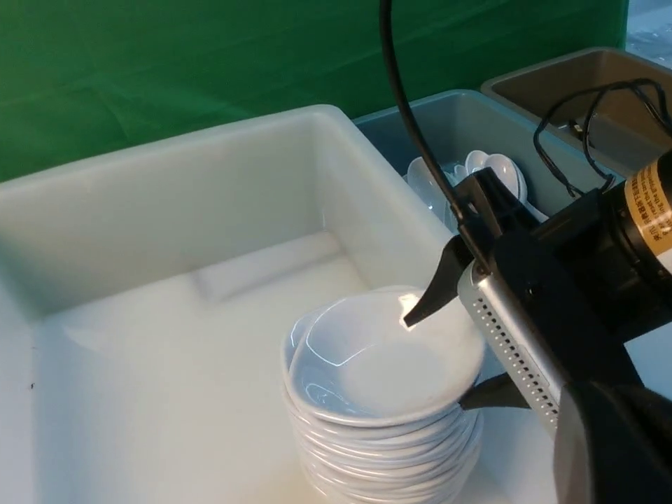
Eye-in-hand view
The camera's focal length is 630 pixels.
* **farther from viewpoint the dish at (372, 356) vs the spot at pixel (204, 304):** The spot at pixel (204, 304)
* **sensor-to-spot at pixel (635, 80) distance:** 0.838 m
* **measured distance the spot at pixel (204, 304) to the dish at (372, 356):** 0.282 m
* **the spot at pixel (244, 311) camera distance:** 0.653 m
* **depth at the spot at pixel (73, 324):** 0.669 m
